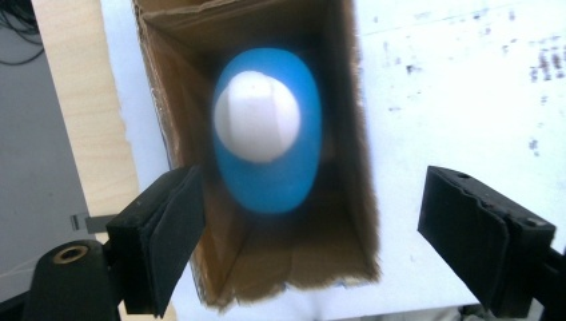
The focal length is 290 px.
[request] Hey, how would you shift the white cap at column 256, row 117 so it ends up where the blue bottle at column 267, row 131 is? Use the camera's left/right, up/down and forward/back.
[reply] 4 millimeters to the right, then 5 millimeters down, then 3 millimeters forward.
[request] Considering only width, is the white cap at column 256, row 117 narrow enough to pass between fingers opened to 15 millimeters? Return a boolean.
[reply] False
